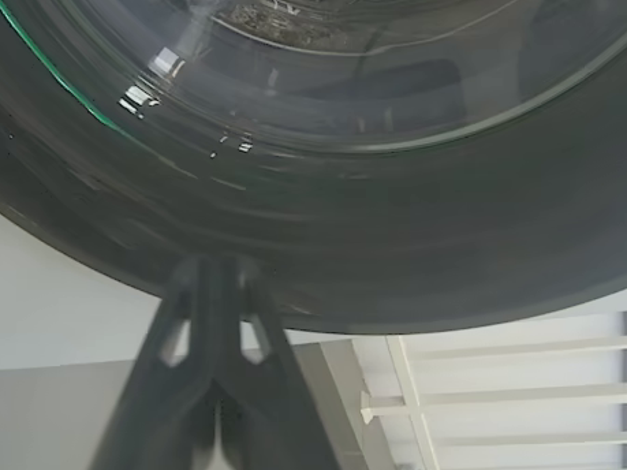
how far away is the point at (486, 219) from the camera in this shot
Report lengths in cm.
31.5 cm
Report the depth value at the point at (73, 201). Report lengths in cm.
30.7 cm
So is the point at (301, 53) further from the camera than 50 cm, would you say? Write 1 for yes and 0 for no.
0
